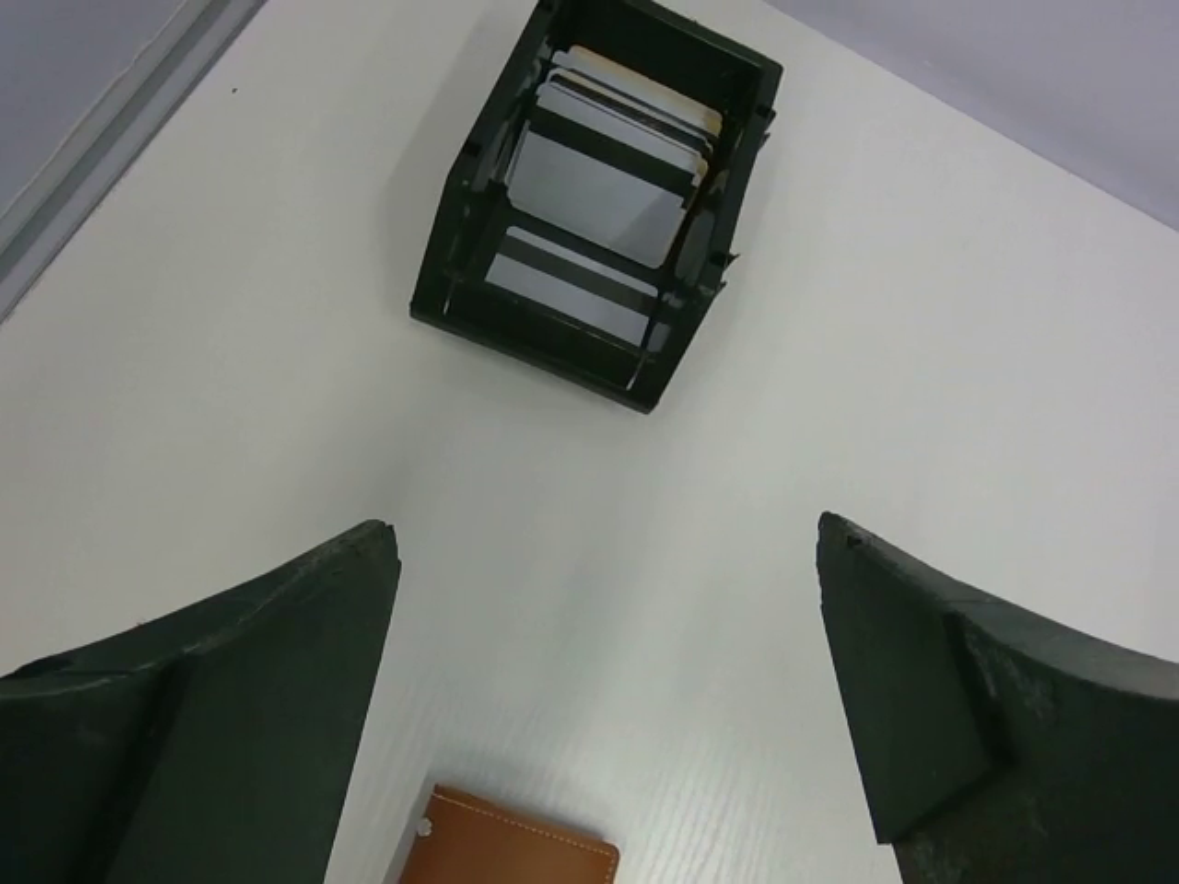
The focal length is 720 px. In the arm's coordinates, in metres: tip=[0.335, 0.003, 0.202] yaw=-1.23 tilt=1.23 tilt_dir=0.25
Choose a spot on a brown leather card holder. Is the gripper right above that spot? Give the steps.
Brown leather card holder: pixel (472, 842)
Where the gripper would land: (494, 625)
Gap right in the image ~ -0.005 m
Gap up in the image ~ -0.084 m
Image right, in the arm's axes = (cos(yaw), sin(yaw)) = (cos(-1.23), sin(-1.23)) = (0.334, -0.942)
Image up, in the arm's axes = (-sin(yaw), cos(yaw)) = (0.942, 0.334)
Move = gap right * image right + gap up * image up = -0.005 * (0.334, -0.942) + (-0.084) * (0.942, 0.334) = (-0.081, -0.023) m
New position = tip + move = (0.335, 0.003) + (-0.081, -0.023) = (0.254, -0.020) m
Distance to move = sqrt((-0.081)**2 + (-0.023)**2) = 0.084 m
Lined up (within 0.02 m)? 0.084 >= 0.02, so no
